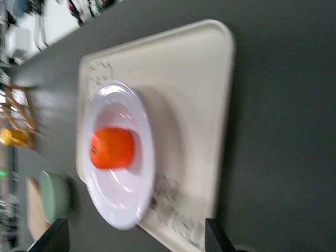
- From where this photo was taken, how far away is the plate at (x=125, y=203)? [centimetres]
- Measured from the camera, the plate at (x=125, y=203) is 35.9 cm away.
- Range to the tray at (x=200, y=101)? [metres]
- The estimated depth of the tray at (x=200, y=101) from the camera is 0.259 m.
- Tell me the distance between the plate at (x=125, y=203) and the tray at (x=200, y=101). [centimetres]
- A string stretched from the plate at (x=125, y=203) to the tray at (x=200, y=101) would measure 19.6 cm.
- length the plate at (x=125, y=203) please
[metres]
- At its longest, the plate at (x=125, y=203) measures roughly 0.229 m.
